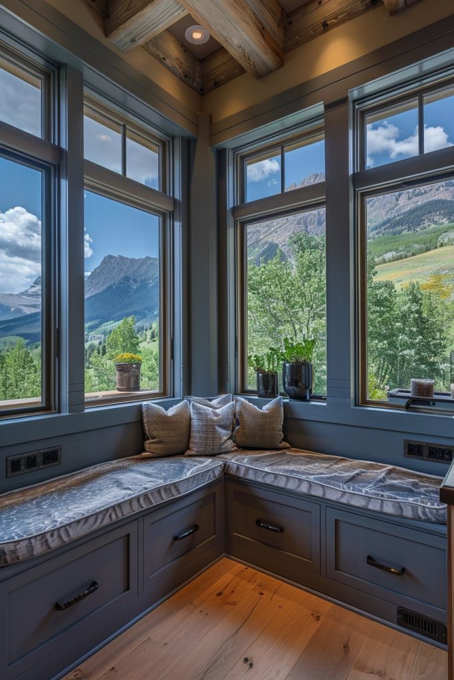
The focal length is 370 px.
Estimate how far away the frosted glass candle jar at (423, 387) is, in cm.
214.1
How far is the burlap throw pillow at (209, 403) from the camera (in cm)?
272.5
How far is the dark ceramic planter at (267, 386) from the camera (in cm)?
278.7
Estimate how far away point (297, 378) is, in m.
2.609
